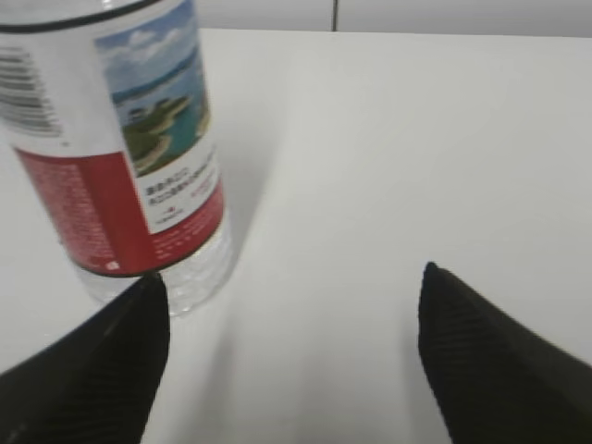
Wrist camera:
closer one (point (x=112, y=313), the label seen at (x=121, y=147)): point (x=112, y=313)
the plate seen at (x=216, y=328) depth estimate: not in the image
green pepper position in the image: can't see any green pepper
